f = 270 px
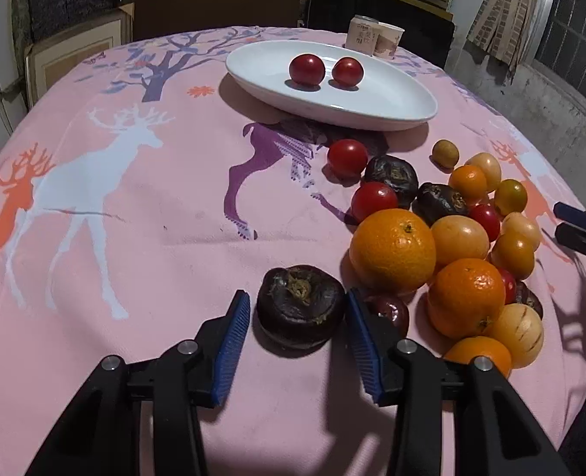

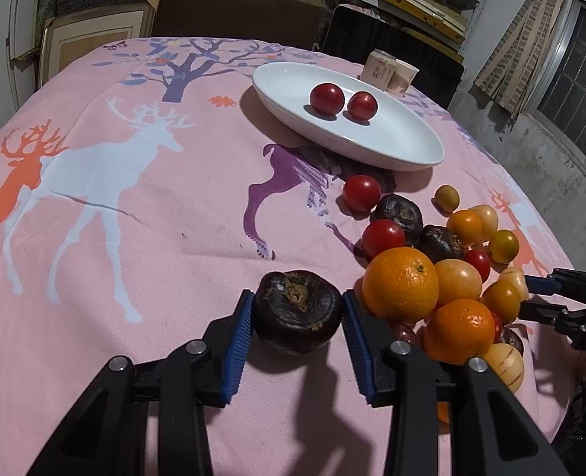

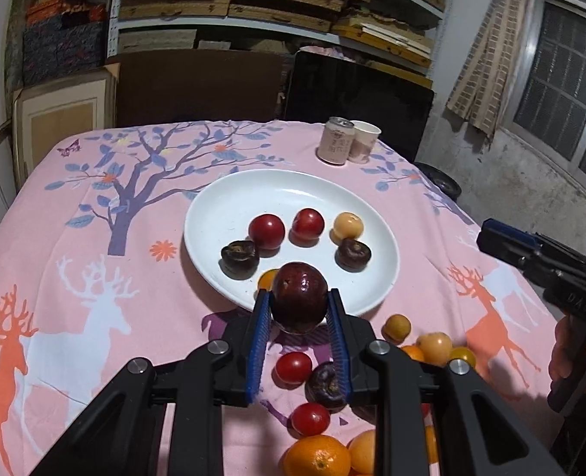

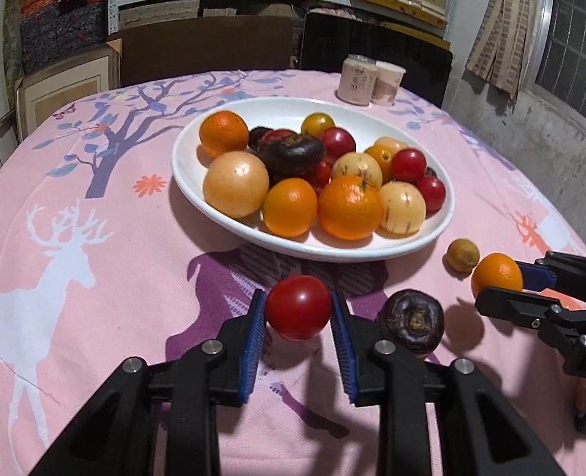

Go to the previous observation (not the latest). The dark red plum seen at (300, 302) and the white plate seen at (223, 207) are 0.25m apart.
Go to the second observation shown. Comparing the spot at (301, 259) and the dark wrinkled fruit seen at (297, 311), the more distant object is the spot at (301, 259).
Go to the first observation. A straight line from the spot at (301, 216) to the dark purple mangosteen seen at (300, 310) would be 0.07m long.
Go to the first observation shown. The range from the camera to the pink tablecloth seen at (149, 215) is 0.15m.
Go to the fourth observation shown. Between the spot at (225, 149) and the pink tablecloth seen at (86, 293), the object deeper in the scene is the spot at (225, 149).
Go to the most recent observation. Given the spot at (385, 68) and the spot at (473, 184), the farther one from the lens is the spot at (385, 68).
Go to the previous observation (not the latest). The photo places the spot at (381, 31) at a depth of 1.10m.
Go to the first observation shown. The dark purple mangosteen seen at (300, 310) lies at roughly 0.11m from the camera.
